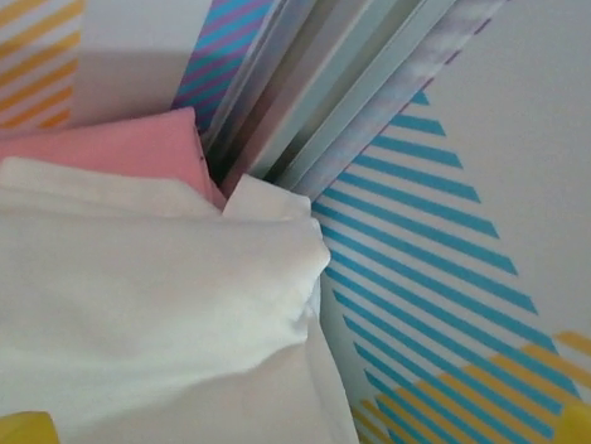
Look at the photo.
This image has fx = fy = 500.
pixel of the white shirt: x=112, y=324
